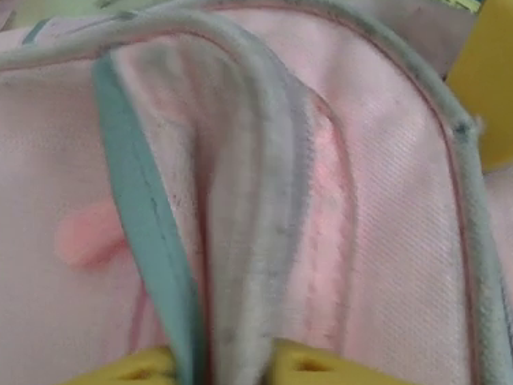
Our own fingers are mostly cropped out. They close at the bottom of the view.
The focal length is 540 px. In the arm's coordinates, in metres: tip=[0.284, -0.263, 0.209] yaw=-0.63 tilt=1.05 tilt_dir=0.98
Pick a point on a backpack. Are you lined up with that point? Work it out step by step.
Backpack: at (214, 174)
Going straight down, the gripper lands at: (226, 371)
Error right in the image ≈ -0.001 m
Error up in the image ≈ 0.032 m
Image right, in the arm's axes = (cos(yaw), sin(yaw)) = (cos(-0.63), sin(-0.63)) = (0.808, -0.589)
Image up, in the arm's axes = (-sin(yaw), cos(yaw)) = (0.589, 0.808)
Move = error right · image right + error up · image up = -0.001 · (0.808, -0.589) + 0.032 · (0.589, 0.808) = (0.018, 0.026) m
Goal = tip + move = (0.284, -0.263) + (0.018, 0.026) = (0.302, -0.237) m
Distance to move = √(0.018² + 0.026²) = 0.032 m
Lined up (within 0.02 m)? 0.032 ≥ 0.02, so no
